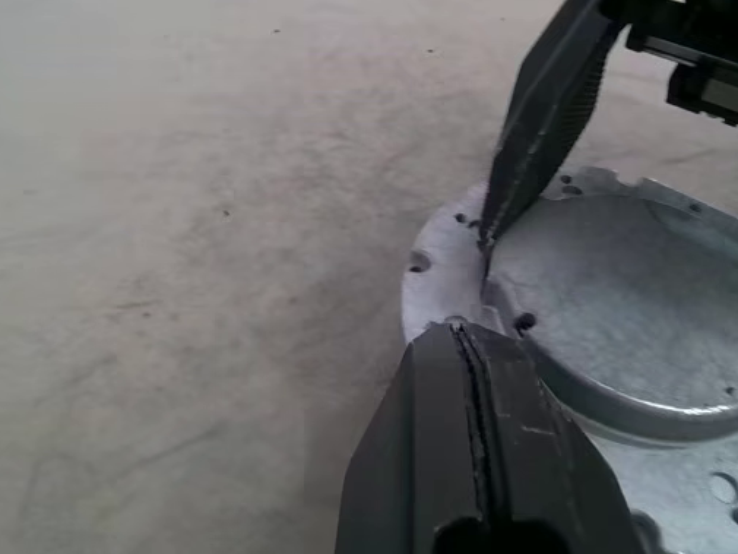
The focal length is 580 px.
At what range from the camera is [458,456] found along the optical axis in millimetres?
61

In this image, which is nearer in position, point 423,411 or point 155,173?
point 423,411

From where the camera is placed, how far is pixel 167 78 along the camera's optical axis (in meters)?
0.21

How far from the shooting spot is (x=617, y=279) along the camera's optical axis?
0.366 ft

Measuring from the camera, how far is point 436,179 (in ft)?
0.60

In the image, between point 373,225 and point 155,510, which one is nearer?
point 155,510

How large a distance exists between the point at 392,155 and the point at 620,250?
0.301 ft

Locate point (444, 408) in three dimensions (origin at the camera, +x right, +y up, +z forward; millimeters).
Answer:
(9, -16, 69)

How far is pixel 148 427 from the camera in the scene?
0.12m

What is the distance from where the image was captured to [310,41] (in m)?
0.24

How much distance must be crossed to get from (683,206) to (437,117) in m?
0.10

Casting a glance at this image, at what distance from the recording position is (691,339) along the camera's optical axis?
102 mm

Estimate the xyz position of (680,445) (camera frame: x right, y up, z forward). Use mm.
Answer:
(53, -29, 93)

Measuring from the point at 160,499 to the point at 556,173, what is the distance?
0.371ft

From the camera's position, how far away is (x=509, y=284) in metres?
0.11

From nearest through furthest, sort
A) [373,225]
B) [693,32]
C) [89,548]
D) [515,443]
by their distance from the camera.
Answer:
[515,443], [89,548], [693,32], [373,225]

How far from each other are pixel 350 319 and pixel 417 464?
0.273 feet

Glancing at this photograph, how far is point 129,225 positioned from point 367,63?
0.12 metres

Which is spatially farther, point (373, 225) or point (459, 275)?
point (373, 225)

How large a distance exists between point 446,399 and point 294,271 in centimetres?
8.8

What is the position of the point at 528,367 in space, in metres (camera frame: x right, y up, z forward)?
(0.023, -0.013, 0.079)

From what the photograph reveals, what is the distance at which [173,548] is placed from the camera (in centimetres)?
10.4

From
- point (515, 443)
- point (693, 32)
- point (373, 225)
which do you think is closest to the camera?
point (515, 443)
